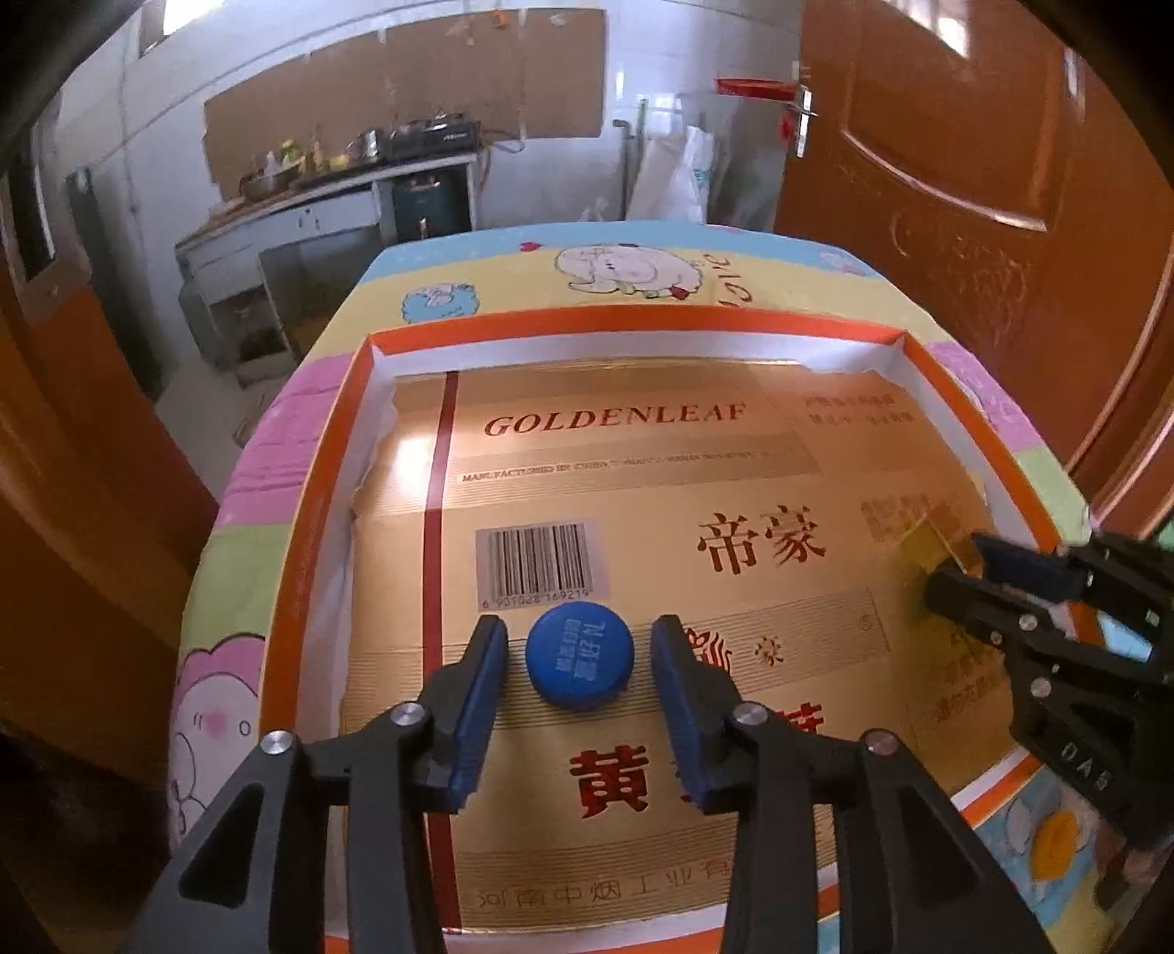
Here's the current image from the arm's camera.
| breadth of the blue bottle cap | 2.7 centimetres. |
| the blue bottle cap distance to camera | 10.9 centimetres. |
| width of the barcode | 3.6 centimetres. |
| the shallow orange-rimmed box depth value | 11.5 centimetres. |
